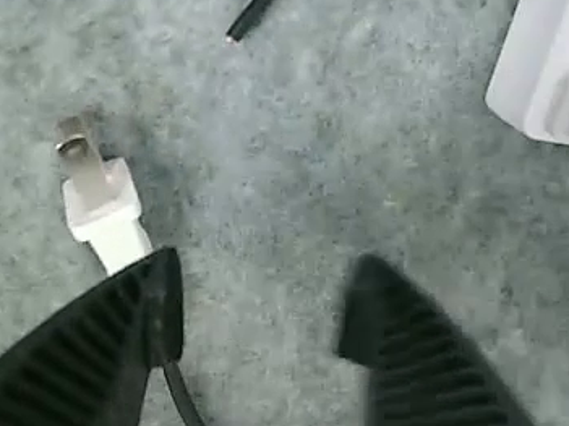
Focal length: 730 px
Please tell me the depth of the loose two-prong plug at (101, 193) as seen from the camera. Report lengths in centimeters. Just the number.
14.2
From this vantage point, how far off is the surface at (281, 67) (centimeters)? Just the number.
15.4
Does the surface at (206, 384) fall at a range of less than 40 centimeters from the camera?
Yes.
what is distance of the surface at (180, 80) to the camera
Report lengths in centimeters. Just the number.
15.1
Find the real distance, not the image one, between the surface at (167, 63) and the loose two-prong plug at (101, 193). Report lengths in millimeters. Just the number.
30
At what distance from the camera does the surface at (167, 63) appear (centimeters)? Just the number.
14.9
